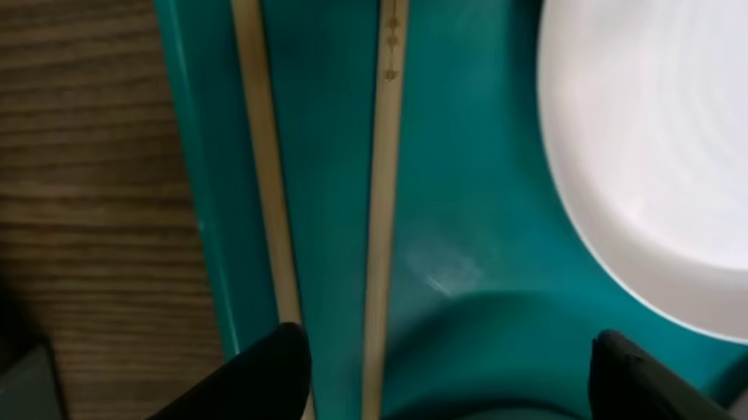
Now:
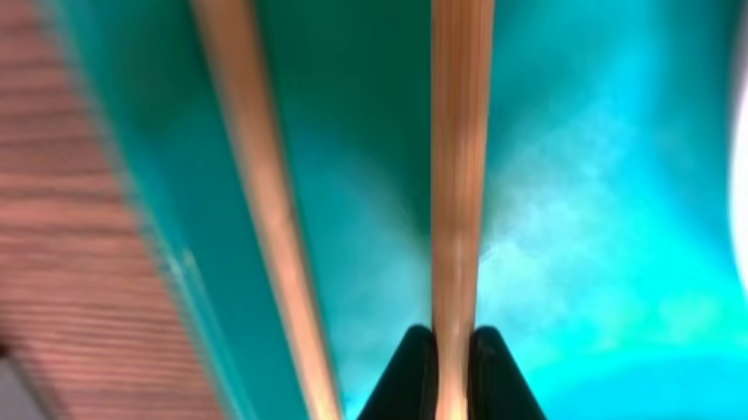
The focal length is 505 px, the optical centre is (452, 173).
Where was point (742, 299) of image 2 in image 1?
[588, 256]
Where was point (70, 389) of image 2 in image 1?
[87, 381]
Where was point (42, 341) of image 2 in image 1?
[76, 332]
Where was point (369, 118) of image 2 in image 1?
[339, 135]
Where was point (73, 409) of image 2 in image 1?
[84, 405]
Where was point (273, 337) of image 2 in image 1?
[266, 305]
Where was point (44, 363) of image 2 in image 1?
[74, 354]
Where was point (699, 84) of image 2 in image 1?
[529, 108]
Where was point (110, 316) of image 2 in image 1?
[138, 304]
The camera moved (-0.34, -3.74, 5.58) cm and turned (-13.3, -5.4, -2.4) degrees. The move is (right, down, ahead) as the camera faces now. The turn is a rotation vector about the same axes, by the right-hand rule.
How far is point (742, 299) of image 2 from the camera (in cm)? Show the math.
Same point in image 1: (588, 256)
Lens distortion: small
Without the rotation = (588, 256) rotated by (13.3, 5.4, 2.4) degrees = (637, 145)
Disparity in y = 145 - 299 = -154 px
Pixels from centre = 145 - 173 = -28 px
Depth = (focal length * move down - pixels from centre * move ahead) / disparity = (505 * (-3.74) - (-28) * 5.58) / (-154) = (-1888.7 - (-156.24)) / (-154) = -1732.46 / (-154) = 11.2 cm
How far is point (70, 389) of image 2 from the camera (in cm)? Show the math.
Same point in image 1: (87, 381)
Lens distortion: small
Without the rotation = (87, 381) rotated by (13.3, 5.4, 2.4) degrees = (168, 233)
Disparity in y = 233 - 389 = -156 px
Pixels from centre = 233 - 173 = 60 px
Depth = (focal length * move down - pixels from centre * move ahead) / disparity = (505 * (-3.74) - 60 * 5.58) / (-156) = (-1888.7 - 334.8) / (-156) = -2223.5 / (-156) = 14.3 cm
